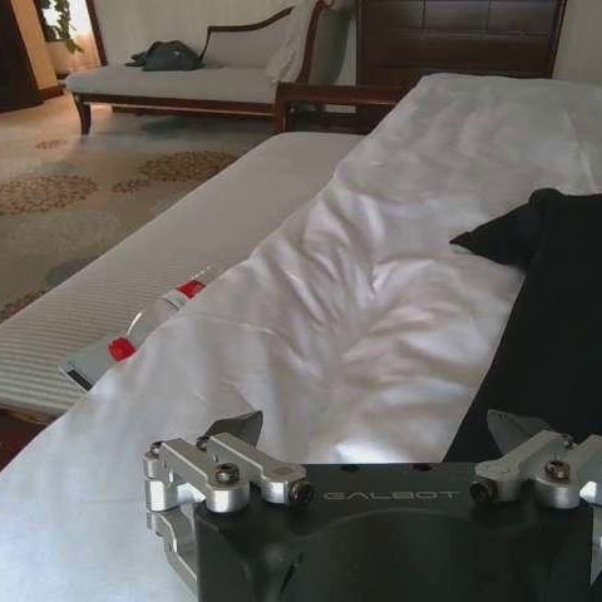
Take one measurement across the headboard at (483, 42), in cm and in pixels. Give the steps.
Actual size ≈ 111.9 cm
Edge pixels: (358, 42), (557, 42)
Size in the image = 557 − 358 = 199 px
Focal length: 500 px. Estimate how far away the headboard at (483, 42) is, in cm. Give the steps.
Depth = focal length × actual size ÷ size in the image = 500 × 111.9 ÷ 199 = 281.2 cm
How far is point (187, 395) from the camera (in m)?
0.340
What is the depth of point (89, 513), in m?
0.268
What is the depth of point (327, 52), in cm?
294.6
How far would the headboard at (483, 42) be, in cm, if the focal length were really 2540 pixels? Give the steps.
Depth = focal length × actual size ÷ size in the image = 2540 × 111.9 ÷ 199 = 1428.3 cm
